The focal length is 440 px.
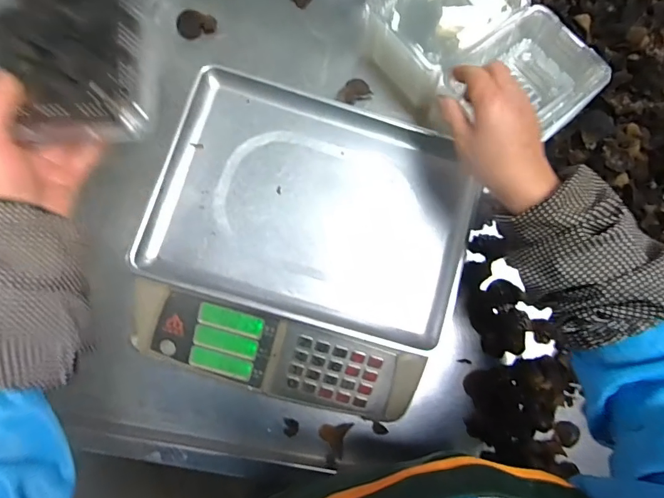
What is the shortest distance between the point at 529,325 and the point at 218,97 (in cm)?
47.4

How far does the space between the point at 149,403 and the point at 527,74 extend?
2.041 ft

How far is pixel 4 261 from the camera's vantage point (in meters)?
0.30

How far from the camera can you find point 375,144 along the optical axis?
19.35 inches

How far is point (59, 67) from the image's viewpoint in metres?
0.36

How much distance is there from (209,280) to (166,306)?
81mm

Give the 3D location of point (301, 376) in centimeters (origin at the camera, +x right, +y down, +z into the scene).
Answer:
(-3.4, 14.9, 51.1)

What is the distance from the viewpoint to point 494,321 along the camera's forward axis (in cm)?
56.5

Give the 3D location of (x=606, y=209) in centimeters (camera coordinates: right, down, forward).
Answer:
(21.7, -3.1, 33.3)

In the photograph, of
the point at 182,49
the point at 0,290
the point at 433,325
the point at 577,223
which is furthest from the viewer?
the point at 182,49

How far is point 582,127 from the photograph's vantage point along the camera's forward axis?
1.909ft

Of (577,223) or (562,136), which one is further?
(562,136)

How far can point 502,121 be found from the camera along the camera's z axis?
0.37 meters

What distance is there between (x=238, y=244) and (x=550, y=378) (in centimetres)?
42.7

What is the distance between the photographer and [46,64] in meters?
0.36

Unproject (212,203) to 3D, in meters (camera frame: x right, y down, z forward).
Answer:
(-0.128, -0.049, 0.475)

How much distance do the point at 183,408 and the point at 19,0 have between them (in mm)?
444

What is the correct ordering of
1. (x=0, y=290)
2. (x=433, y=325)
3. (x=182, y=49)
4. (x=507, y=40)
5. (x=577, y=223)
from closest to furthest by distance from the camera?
(x=0, y=290)
(x=577, y=223)
(x=433, y=325)
(x=507, y=40)
(x=182, y=49)

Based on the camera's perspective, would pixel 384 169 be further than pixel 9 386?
Yes

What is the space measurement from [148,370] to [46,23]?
0.38 meters

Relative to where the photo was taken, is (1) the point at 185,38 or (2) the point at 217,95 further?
(1) the point at 185,38

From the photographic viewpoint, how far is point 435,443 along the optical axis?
1.873 feet

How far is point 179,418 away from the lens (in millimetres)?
548
